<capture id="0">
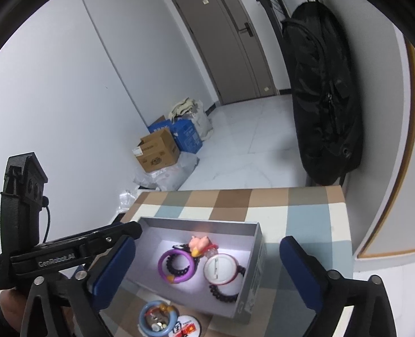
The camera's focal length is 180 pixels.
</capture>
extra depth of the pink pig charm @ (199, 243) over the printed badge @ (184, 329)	7.6 cm
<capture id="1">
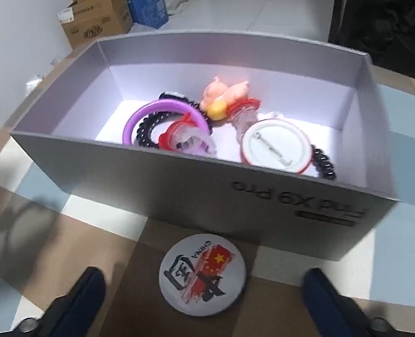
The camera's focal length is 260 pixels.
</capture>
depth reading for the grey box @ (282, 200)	8.4 cm
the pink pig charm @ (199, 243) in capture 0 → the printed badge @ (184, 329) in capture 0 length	11.4 cm
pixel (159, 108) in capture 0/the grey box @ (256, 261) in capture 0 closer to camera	the grey box @ (256, 261) in capture 0
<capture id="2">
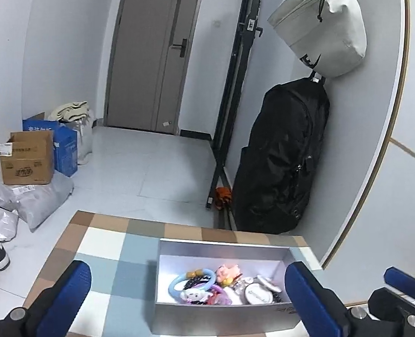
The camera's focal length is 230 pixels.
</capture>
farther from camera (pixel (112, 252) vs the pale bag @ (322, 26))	the pale bag @ (322, 26)
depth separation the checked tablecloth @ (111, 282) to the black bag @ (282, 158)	28.9 cm
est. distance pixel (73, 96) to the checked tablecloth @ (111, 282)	190.0 cm
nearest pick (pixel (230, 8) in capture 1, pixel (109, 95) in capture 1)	pixel (109, 95) in capture 1
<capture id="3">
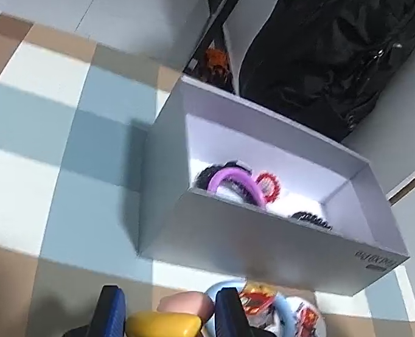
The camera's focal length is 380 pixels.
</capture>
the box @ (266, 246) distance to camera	20.4 cm
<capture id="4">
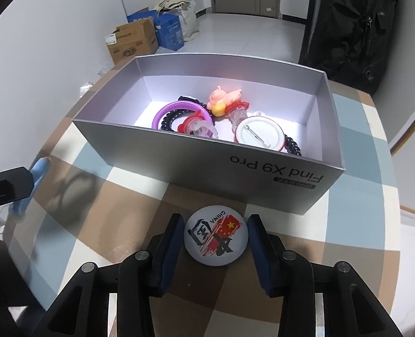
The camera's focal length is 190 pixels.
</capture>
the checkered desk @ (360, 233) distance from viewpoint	10.3 cm
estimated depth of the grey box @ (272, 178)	9.4 cm
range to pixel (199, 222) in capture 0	19.8 cm
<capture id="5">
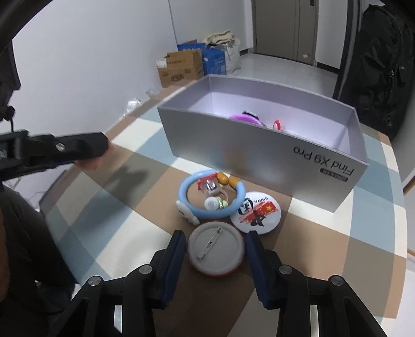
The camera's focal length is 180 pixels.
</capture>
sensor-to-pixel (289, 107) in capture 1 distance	16.5 cm
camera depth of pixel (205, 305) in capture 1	10.4 cm
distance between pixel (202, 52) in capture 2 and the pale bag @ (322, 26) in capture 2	210.8 cm
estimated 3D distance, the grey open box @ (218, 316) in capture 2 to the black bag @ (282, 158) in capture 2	41.8 cm
